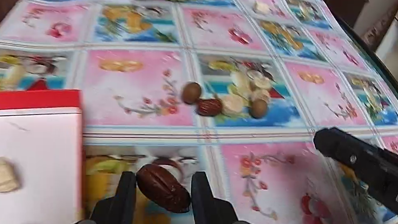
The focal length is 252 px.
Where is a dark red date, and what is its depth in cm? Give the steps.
Pixel: (163, 188)
Opposite edges: (152, 201), (176, 178)
Size in the image = sqrt((176 - 152)^2 + (201 - 178)^2) = 33 px
Actual size: about 1.7 cm
Depth = focal length * actual size / size in the image = 252 * 1.7 / 33 = 13.0 cm
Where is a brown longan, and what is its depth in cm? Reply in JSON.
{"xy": [191, 92], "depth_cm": 26.3}
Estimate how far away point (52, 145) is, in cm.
20.8
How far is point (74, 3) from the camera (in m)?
0.41
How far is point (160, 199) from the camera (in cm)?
12.2
